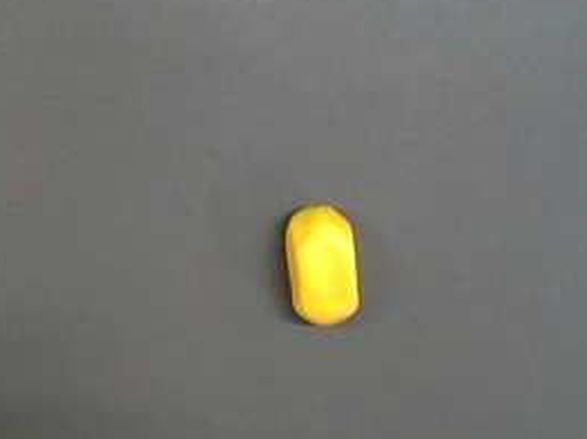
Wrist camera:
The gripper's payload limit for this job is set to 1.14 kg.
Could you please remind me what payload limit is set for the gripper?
1.14 kg
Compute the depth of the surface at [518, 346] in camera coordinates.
About 642 mm from the camera.
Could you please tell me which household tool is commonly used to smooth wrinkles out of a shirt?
A clothes iron
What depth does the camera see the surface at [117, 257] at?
Approximately 589 mm.
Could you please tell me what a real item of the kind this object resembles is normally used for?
Eating, as it looks like fruit
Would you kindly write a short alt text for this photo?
A single yellow, oblong, fruit-like object rests on a plain grey surface.
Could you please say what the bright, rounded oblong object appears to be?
It appears to be a yellow fruit or a toy version of one, though the exact kind is unclear.
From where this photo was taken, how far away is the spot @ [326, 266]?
It's roughly 566 mm from the lens.
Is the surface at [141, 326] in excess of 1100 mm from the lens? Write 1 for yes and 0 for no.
0
